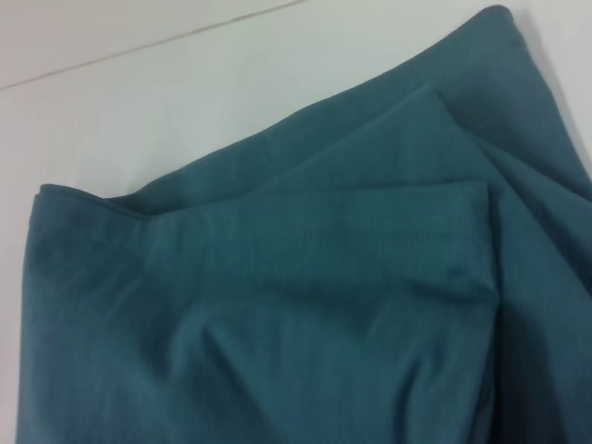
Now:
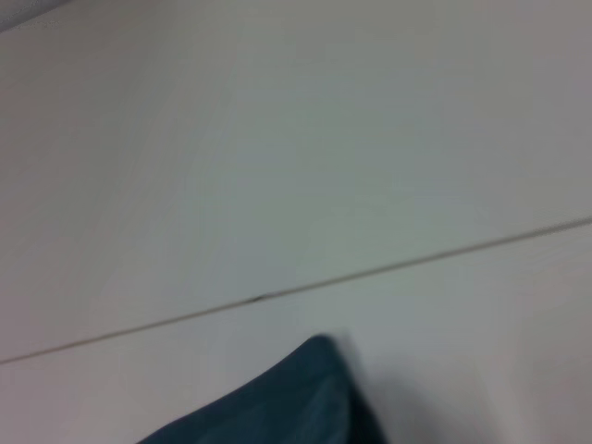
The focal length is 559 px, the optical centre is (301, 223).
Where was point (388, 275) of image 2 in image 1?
out of view
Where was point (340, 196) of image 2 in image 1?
out of view
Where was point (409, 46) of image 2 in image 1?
out of view
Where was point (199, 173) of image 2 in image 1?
out of view
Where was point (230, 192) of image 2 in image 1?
out of view
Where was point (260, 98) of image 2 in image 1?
out of view
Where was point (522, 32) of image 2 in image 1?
out of view
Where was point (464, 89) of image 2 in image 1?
out of view
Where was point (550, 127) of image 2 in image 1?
out of view
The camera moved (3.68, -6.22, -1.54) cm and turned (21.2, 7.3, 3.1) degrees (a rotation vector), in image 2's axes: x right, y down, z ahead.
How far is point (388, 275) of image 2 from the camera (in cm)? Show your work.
In image 1: out of view, so can't triangulate
Depth ≈ 31.6 cm
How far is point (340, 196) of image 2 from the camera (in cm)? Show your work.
In image 1: out of view, so can't triangulate
Depth ≈ 36.8 cm
